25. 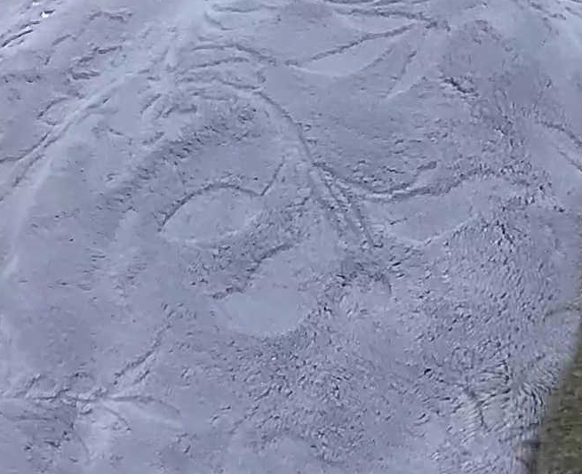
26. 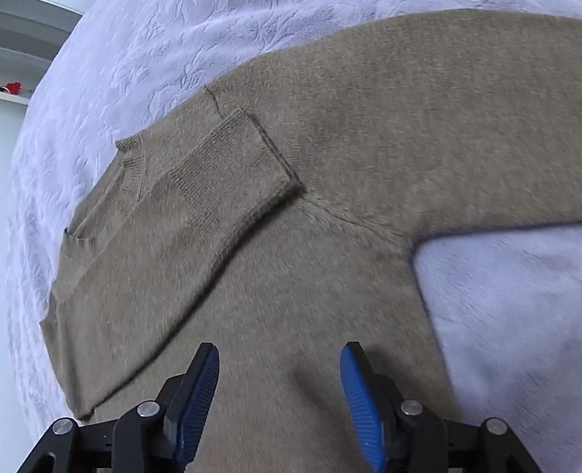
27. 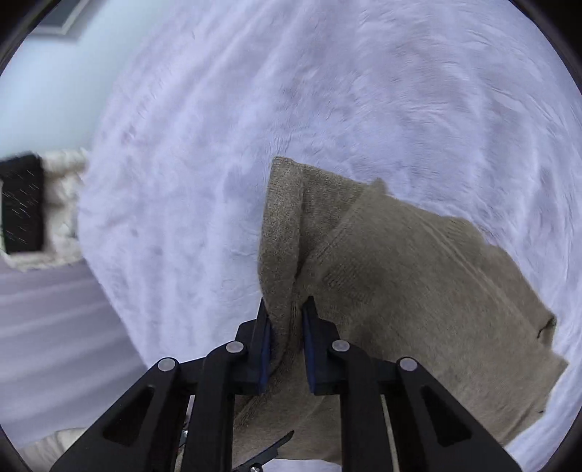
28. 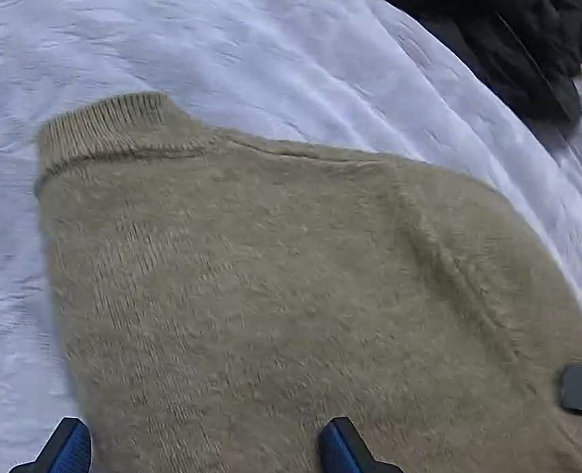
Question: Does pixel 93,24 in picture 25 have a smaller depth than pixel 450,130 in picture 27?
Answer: Nope

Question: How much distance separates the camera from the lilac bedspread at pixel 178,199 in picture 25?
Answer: 16.7 cm

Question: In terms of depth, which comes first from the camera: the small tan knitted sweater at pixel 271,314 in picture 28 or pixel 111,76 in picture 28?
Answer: The small tan knitted sweater at pixel 271,314 in picture 28

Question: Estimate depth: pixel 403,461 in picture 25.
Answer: 10.9 cm

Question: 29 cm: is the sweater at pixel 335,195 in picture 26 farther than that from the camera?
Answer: Nope

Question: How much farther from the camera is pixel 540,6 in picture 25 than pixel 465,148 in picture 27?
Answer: 6.0 cm

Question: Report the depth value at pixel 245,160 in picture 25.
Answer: 16.8 cm

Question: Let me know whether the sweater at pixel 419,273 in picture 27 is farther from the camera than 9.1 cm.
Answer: Yep

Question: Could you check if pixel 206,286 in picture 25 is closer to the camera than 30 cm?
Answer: Yep

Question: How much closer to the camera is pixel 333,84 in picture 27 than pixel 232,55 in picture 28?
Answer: 8.5 cm

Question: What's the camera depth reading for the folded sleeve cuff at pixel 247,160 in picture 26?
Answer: 17.1 cm

